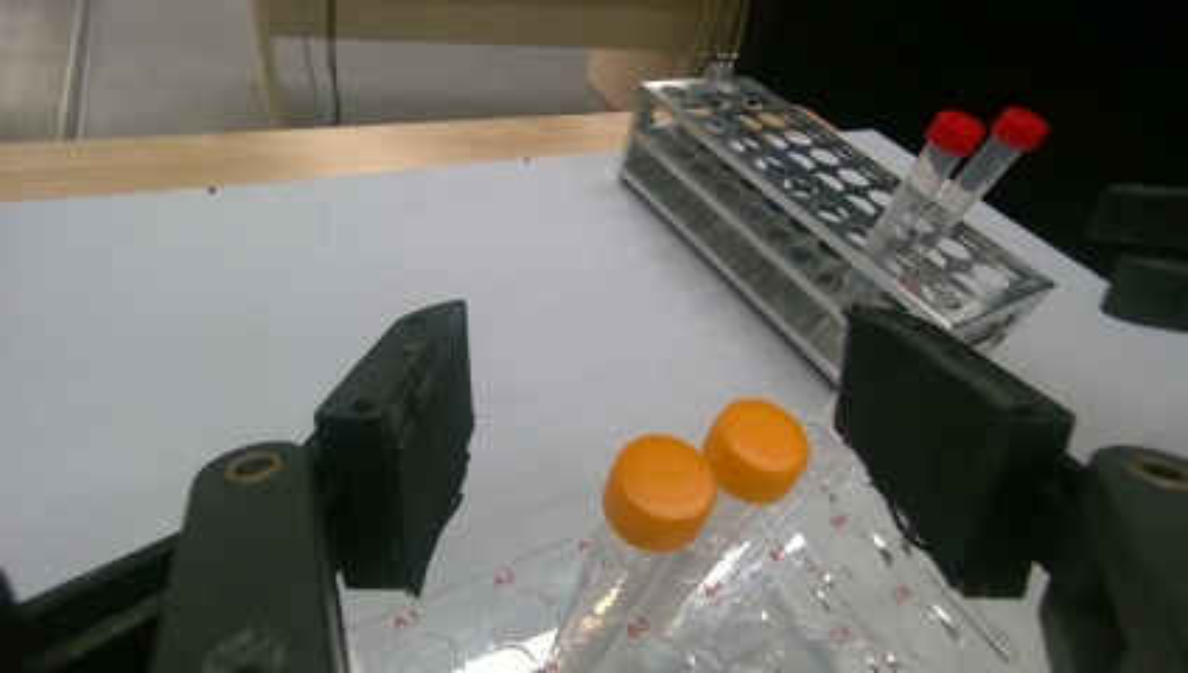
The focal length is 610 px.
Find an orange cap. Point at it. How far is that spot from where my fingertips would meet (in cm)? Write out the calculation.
Where the fingertips would meet: at (648, 347), depth ≈ 11.2 cm
Orange cap: at (662, 489), depth ≈ 11.5 cm
Ahead = object depth - fingertip depth = 11.5 - 11.2 = 0.3 cm
Right of the fingertips ≈ 0.3 cm
Down from the fingertips ≈ 2.7 cm
Straight-line distance = √(ahead² + right² + down²) = √(0.3² + 0.3² + 2.7²) = 2.7 cm
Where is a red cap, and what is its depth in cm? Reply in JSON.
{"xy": [1021, 130], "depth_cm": 28.7}
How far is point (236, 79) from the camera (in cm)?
188.0
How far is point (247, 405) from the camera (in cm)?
24.9
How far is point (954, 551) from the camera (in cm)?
7.7
